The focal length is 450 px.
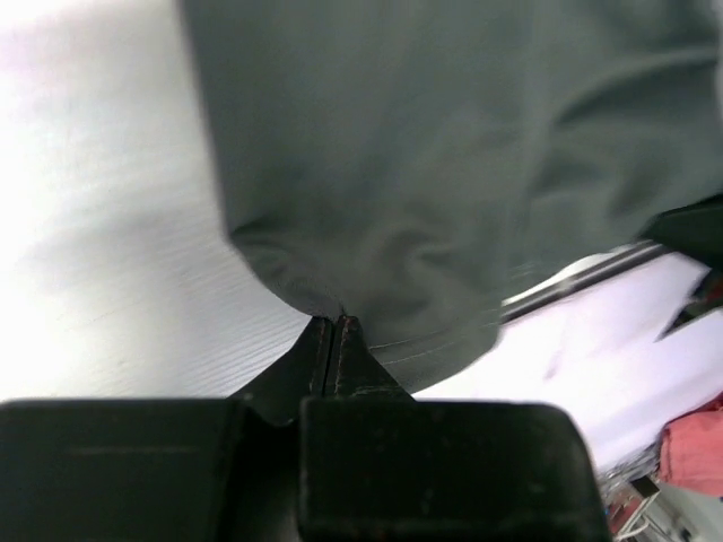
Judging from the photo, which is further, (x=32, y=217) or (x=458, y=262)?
(x=458, y=262)

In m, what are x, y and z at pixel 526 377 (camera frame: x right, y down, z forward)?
(0.118, 0.070, 0.300)

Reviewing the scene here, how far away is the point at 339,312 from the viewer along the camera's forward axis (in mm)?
180

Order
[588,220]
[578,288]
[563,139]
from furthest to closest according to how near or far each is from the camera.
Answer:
[578,288] > [588,220] > [563,139]

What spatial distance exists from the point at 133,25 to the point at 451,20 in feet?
0.29

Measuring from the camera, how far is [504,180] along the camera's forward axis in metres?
0.18

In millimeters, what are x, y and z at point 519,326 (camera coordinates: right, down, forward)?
(96, 30, 256)

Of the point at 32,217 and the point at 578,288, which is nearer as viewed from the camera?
the point at 32,217

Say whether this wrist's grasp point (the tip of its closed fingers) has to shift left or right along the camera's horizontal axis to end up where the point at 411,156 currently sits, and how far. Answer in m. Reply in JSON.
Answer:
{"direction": "right", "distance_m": 0.027}

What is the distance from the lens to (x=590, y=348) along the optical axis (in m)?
0.32

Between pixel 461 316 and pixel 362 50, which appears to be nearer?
pixel 362 50

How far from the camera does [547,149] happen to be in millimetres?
180

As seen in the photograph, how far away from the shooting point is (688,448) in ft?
1.80

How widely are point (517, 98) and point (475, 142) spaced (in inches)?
0.85

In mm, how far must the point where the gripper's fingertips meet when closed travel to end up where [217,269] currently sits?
46

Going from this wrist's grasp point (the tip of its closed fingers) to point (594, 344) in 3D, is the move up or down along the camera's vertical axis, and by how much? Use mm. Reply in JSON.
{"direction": "down", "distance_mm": 33}

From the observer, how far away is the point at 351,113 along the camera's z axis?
5.49 inches

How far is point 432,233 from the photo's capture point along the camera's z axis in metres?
0.18

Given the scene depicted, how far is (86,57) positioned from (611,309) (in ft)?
1.02

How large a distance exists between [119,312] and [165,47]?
8.6 cm

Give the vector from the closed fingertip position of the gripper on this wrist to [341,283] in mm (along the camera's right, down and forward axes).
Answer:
(1, -13, 25)

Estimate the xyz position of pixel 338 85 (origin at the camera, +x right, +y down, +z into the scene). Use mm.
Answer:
(-4, -57, 133)

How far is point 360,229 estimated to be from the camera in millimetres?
167

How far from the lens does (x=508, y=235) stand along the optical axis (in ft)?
0.65

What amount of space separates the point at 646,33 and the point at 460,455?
19.9 centimetres

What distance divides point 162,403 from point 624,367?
1.363 ft

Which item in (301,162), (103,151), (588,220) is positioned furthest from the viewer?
(588,220)
